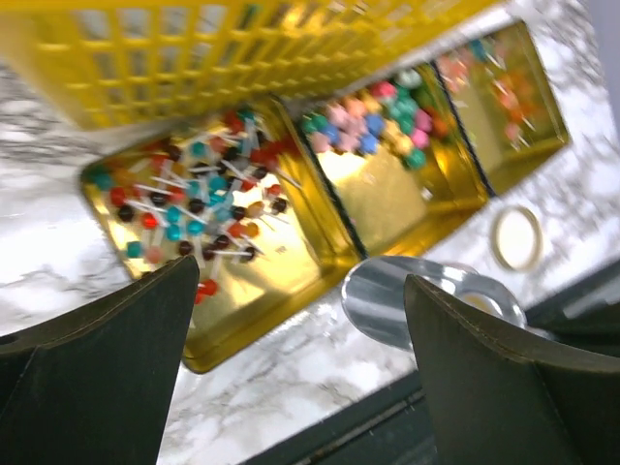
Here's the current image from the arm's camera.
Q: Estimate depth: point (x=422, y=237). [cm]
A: Approximately 41 cm.
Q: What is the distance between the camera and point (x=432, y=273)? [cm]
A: Approximately 24 cm.
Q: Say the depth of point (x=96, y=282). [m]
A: Approximately 0.30 m.
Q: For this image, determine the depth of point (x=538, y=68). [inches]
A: Approximately 18 in.
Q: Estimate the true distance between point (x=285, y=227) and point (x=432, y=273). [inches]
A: Approximately 6 in.
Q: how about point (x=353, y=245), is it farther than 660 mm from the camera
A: No.
